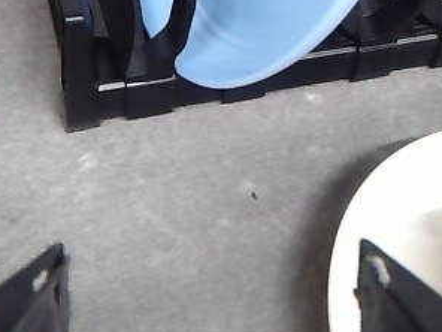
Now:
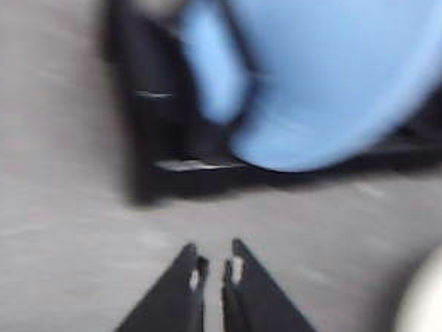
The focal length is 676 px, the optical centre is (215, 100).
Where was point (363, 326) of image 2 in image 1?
[303, 235]
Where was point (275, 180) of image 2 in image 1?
[217, 95]
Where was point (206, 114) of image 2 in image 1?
[141, 28]
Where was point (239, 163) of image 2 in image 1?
[176, 79]
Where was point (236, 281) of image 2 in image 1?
on the gripper
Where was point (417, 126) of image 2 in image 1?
[361, 30]
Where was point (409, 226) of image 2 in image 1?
[353, 132]
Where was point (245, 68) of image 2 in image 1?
out of view
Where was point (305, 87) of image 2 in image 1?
out of view
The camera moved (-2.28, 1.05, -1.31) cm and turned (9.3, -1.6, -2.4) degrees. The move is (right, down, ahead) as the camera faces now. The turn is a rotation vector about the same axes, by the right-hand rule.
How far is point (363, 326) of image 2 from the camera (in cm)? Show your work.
Same point in image 1: (303, 235)
Lens distortion: small
With the camera's turn undone = (303, 235) rotated by (-9.3, 1.6, 2.4) degrees = (319, 359)
Parallax in x = 319 - 363 = -44 px
Pixels from centre = 319 - 215 = 104 px
Depth = (focal length * move right - pixels from centre * move ahead) / parallax = (676 * (-2.28) - 104 * (-1.31)) / (-44) = (-1541.28 - (-136.24)) / (-44) = -1405.04 / (-44) = 31.9 cm
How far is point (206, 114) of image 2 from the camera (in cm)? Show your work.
Same point in image 1: (141, 28)
Lens distortion: small
With the camera's turn undone = (141, 28) rotated by (-9.3, 1.6, 2.4) degrees = (161, 135)
Parallax in x = 161 - 206 = -45 px
Pixels from centre = 161 - 215 = -54 px
Depth = (focal length * move right - pixels from centre * move ahead) / parallax = (676 * (-2.28) - (-54) * (-1.31)) / (-45) = (-1541.28 - 70.74) / (-45) = -1612.02 / (-45) = 35.8 cm
